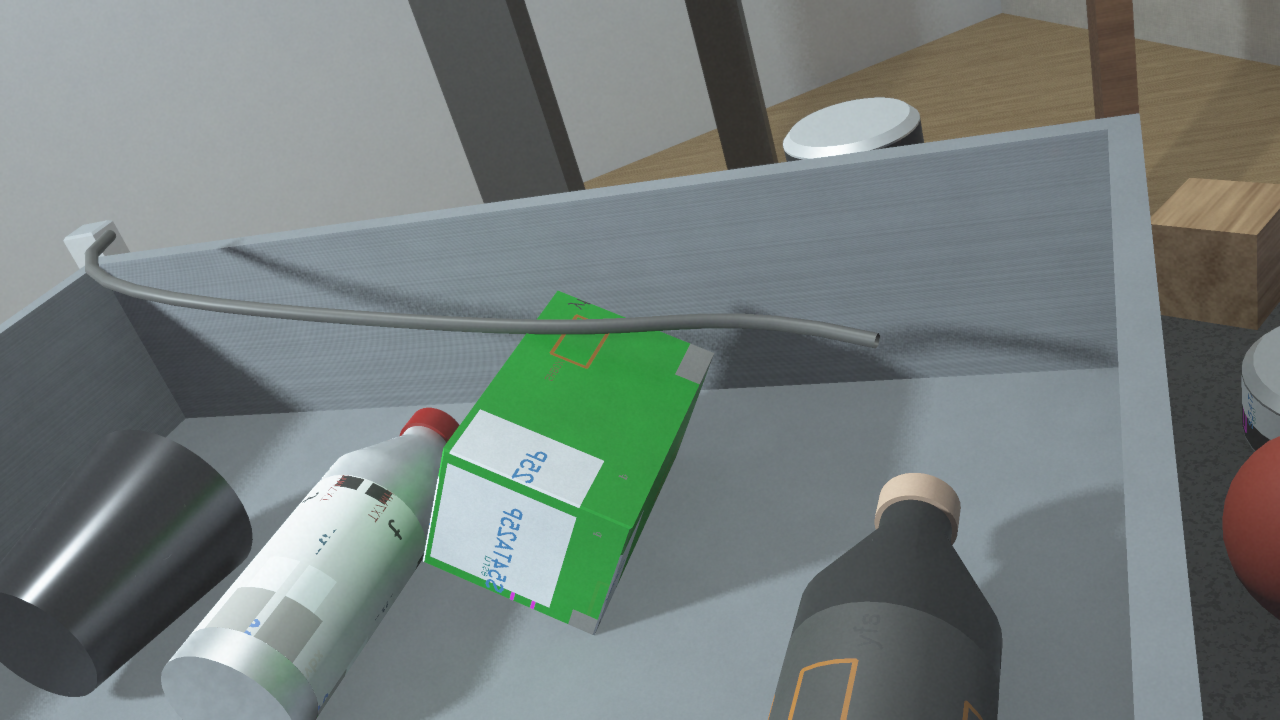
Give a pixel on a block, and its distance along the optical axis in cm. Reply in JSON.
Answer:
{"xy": [1219, 252], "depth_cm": 50.9}

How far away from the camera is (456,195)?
3.573 meters

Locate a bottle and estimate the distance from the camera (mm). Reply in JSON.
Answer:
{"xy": [315, 586], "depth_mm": 454}

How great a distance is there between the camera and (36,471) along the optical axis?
2.112ft

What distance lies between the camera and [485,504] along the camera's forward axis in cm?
43.5

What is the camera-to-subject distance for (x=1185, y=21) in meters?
3.228

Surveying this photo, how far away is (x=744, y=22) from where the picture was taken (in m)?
2.676

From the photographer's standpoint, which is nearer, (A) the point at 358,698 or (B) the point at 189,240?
(A) the point at 358,698

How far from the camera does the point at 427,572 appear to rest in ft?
1.732

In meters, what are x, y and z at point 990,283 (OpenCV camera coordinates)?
(0.160, -0.035, 0.512)

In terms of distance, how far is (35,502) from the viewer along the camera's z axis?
25.28 inches

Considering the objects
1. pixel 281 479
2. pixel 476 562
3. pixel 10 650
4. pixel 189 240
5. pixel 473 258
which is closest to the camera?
pixel 476 562

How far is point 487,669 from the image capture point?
460 millimetres

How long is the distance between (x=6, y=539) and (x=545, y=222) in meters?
0.353

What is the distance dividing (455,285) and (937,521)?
0.312m

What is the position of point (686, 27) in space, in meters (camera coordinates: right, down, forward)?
(0.150, -1.074, 3.622)

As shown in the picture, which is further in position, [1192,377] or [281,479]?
[281,479]

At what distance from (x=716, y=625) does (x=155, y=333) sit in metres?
0.445

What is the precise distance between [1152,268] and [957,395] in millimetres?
178
